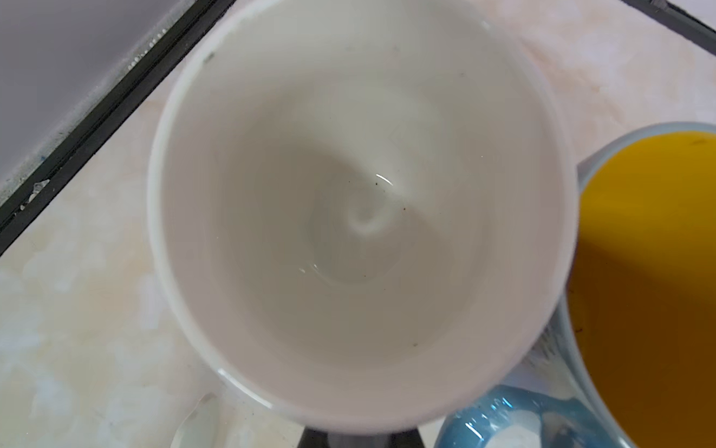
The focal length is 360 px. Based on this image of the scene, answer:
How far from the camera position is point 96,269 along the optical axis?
18.3 cm

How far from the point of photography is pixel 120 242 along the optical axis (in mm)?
188

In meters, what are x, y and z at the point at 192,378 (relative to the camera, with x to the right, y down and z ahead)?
(-0.080, 0.070, 0.173)

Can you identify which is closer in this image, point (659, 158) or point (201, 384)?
point (659, 158)

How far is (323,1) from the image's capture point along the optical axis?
2.90 inches

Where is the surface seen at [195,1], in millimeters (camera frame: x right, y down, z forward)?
(-122, -156, 271)

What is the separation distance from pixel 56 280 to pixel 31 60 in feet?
0.429

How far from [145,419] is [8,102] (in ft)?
0.643

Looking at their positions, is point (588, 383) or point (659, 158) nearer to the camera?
point (588, 383)

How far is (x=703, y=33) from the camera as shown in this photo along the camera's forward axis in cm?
25.6

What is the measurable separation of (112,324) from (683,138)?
0.755ft

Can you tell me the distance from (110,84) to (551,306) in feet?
0.982

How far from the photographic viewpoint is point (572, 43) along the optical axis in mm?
240

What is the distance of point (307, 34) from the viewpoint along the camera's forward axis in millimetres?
78

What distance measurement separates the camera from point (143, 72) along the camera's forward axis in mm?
252

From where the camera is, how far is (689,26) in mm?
254

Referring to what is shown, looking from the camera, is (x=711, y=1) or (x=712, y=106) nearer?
(x=712, y=106)

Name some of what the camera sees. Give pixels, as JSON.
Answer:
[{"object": "blue mug", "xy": [705, 318]}, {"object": "white mug", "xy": [361, 205]}]
